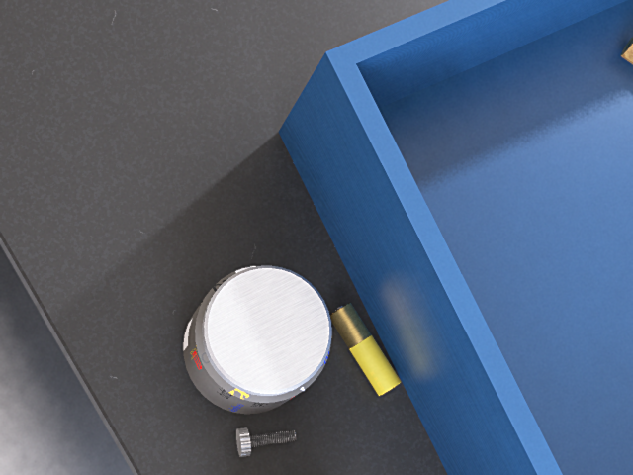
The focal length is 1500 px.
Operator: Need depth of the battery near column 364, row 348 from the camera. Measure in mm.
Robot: around 1028 millimeters
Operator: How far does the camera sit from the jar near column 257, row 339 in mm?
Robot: around 936 millimeters
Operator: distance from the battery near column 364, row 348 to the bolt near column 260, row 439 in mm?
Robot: around 94 millimeters
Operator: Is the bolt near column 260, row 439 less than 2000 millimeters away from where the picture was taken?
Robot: yes
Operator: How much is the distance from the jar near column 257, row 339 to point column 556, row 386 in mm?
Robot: around 247 millimeters
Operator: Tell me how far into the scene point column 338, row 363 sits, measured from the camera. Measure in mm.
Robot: around 1041 millimeters
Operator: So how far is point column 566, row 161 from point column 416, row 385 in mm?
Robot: around 212 millimeters
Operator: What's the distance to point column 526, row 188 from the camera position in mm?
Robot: around 1093 millimeters
